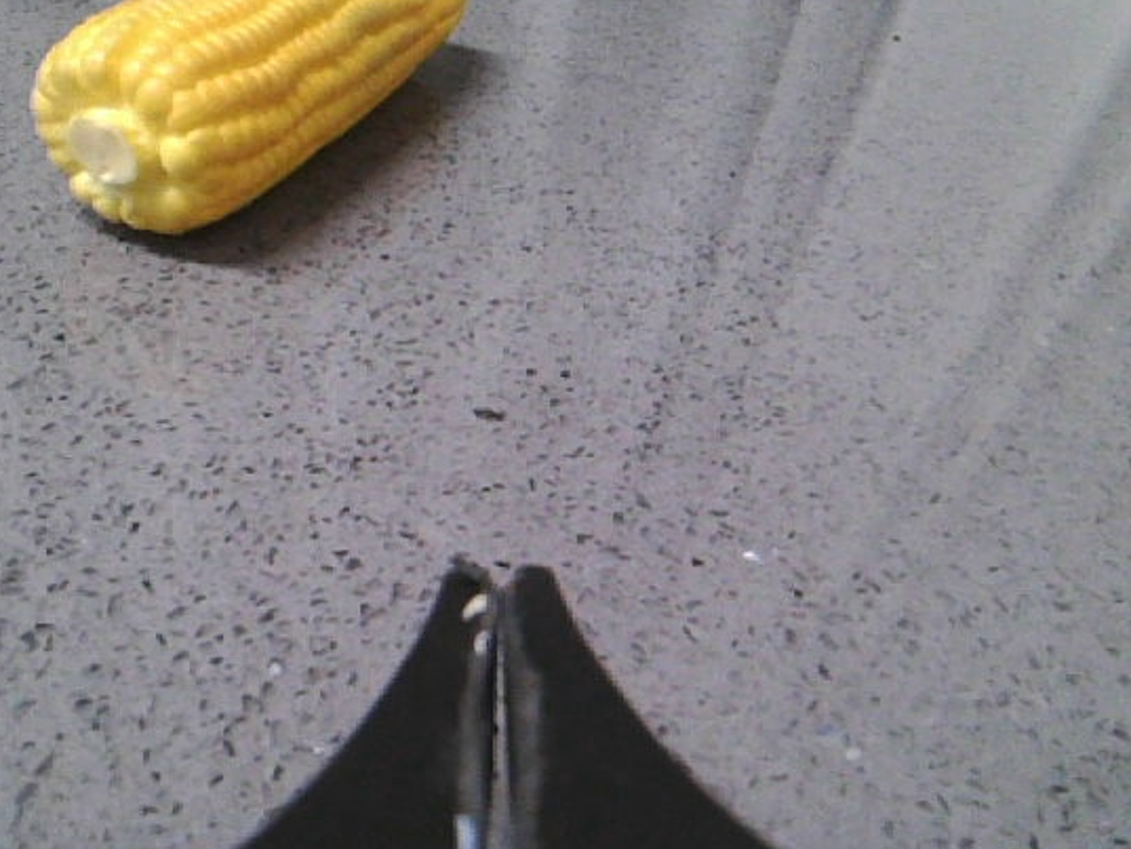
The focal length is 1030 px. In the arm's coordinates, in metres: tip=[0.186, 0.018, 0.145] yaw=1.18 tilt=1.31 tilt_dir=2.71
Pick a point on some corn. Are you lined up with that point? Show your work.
Corn: at (194, 91)
Where the gripper would land, going straight down: (470, 825)
Offset right in the image ≈ -0.062 m
Offset up in the image ≈ 0.129 m
Image right, in the arm's axes = (cos(yaw), sin(yaw)) = (cos(1.18), sin(1.18)) = (0.381, 0.925)
Image up, in the arm's axes = (-sin(yaw), cos(yaw)) = (-0.925, 0.381)
Move = offset right · image right + offset up · image up = -0.062 · (0.381, 0.925) + 0.129 · (-0.925, 0.381) = (-0.143, -0.008) m
New position = tip + move = (0.186, 0.018) + (-0.143, -0.008) = (0.043, 0.010) m
Distance to move = √((-0.143)² + (-0.008)²) = 0.143 m
Lined up (within 0.02 m)? 0.143 ≥ 0.02, so no
